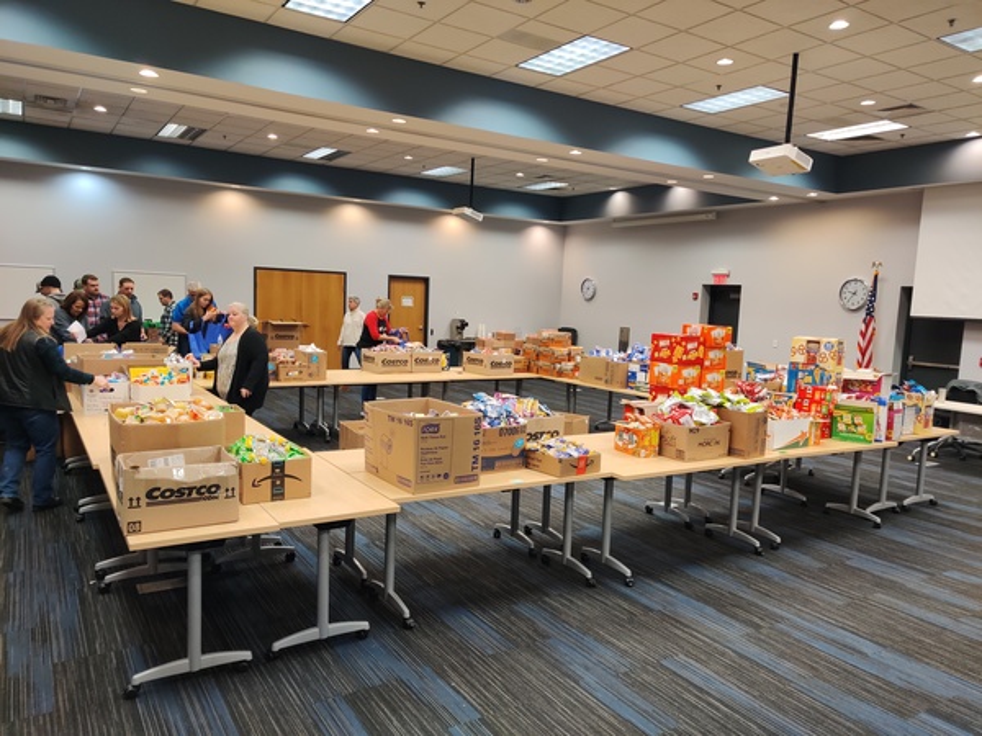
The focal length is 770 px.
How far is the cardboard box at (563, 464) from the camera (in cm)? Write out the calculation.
Edge pixels: (525, 464), (600, 464)
True size: about 45.2 cm
Apparent size = 600 - 525 = 75 px
Distance from the camera = focal length * true size / apparent size = 770 * 45.2 / 75 = 464.1 cm
